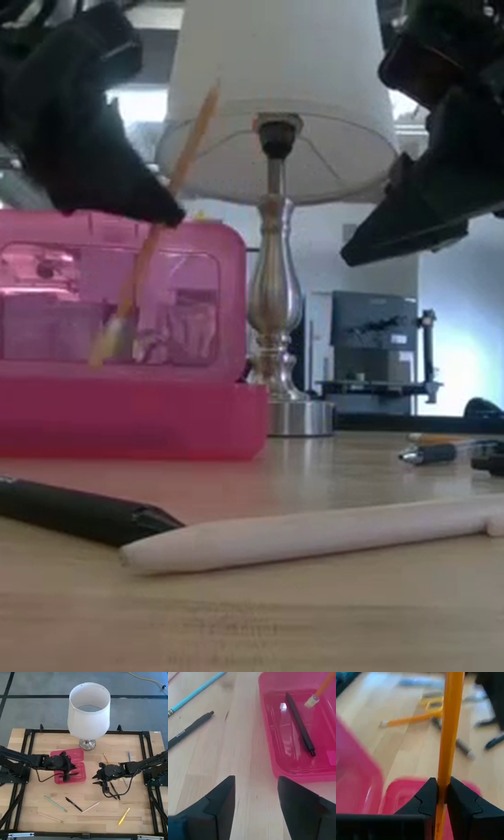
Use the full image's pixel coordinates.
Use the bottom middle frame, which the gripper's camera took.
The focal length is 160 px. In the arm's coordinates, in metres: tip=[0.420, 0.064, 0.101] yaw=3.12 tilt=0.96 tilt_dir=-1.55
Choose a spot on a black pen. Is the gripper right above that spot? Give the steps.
Black pen: at (298, 717)
Going straight down, the gripper lands at: (255, 821)
Offset right in the picture ~ 0.080 m
Offset up in the picture ~ 0.167 m
Picture right, in the arm's axes = (cos(yaw), sin(yaw)) = (cos(3.12), sin(3.12)) = (-1.000, 0.022)
Picture up, in the arm's axes = (-sin(yaw), cos(yaw)) = (-0.022, -1.000)
Move = offset right * picture right + offset up * picture up = 0.080 * (-1.000, 0.022) + 0.167 * (-0.022, -1.000) = (-0.084, -0.165) m
New position = tip + move = (0.420, 0.064) + (-0.084, -0.165) = (0.336, -0.101) m
Length of the move = sqrt((-0.084)**2 + (-0.165)**2) = 0.185 m
Lined up (within 0.02 m)? 0.185 >= 0.02, so no
